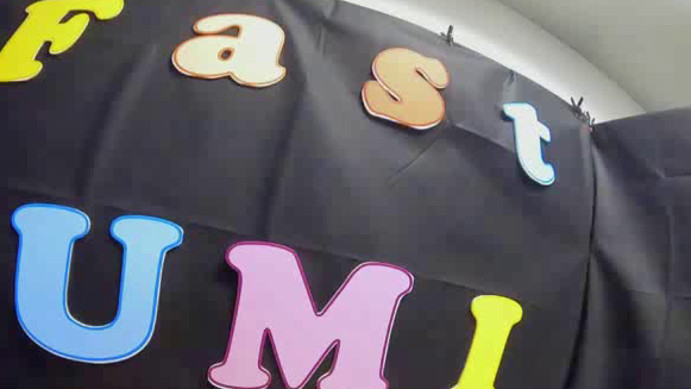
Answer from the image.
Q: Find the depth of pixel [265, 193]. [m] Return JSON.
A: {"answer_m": 0.750}
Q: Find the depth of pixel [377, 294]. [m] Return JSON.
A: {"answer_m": 0.743}
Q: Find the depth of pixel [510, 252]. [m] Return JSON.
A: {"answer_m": 0.882}
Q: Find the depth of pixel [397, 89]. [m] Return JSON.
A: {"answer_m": 0.923}
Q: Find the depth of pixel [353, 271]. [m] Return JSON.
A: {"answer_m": 0.748}
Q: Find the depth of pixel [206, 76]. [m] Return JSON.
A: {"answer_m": 0.781}
